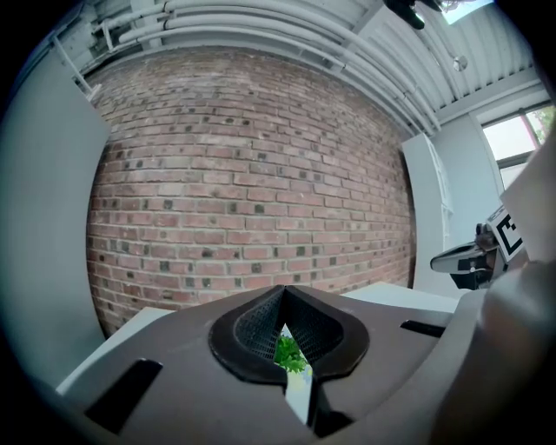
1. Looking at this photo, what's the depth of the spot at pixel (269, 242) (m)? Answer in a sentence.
The spot at pixel (269, 242) sits 0.525 meters from the camera.
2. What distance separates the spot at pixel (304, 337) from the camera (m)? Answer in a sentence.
Measured from the camera, the spot at pixel (304, 337) is 0.076 meters away.
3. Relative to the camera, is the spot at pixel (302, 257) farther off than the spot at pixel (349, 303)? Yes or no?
yes
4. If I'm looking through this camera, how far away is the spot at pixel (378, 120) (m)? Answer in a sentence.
The spot at pixel (378, 120) lies at roughly 0.901 meters from the camera.
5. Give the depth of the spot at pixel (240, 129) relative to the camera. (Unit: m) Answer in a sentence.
The photo places the spot at pixel (240, 129) at a depth of 0.515 meters.
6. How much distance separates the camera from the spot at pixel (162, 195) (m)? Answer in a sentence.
The spot at pixel (162, 195) appears at a camera distance of 0.407 meters.
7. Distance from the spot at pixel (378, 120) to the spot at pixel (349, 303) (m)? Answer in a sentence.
The real-world distance between the spot at pixel (349, 303) and the spot at pixel (378, 120) is approximately 1.605 meters.
